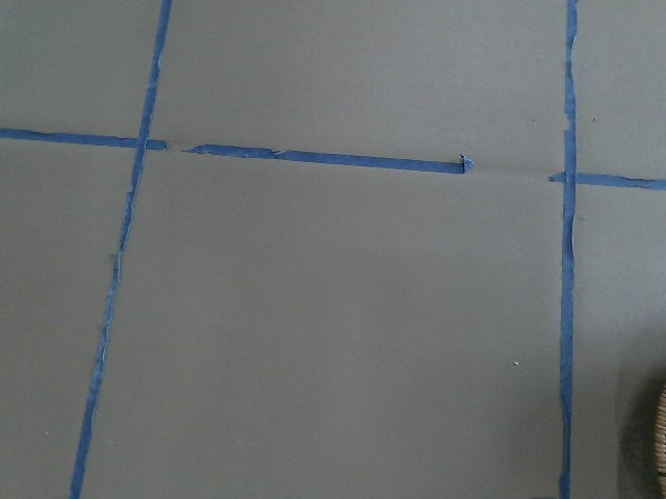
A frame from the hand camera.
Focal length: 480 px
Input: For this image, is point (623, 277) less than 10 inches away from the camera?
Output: no
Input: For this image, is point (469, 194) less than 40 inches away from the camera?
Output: yes
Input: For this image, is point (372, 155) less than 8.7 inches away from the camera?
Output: no
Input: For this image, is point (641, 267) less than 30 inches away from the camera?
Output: yes
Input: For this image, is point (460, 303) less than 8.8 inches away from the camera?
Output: no
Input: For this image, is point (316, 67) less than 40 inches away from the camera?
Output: yes
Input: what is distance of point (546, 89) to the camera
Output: 17.6 inches
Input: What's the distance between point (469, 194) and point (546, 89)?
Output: 5.0 inches
